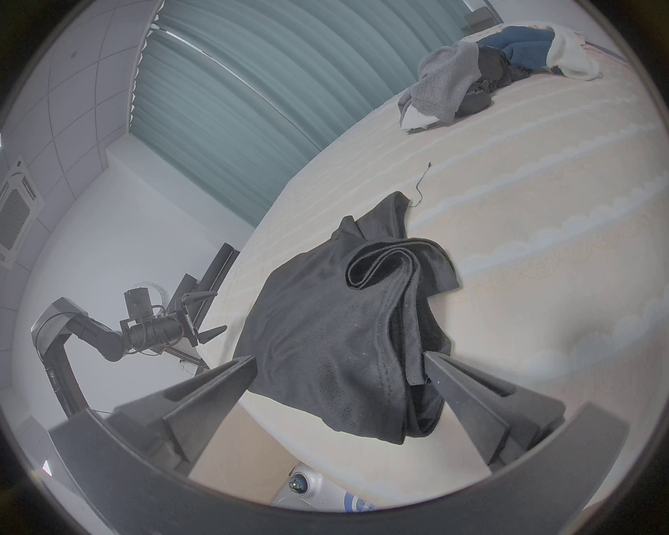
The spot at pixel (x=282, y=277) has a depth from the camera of 30.3 centimeters.
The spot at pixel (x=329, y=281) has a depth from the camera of 20.2 centimeters.
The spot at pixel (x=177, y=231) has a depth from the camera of 204.5 centimeters.
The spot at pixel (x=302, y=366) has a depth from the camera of 15.2 centimeters.
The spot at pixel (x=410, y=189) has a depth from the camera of 20.8 centimeters.
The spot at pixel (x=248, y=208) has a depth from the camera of 226.9 centimeters.
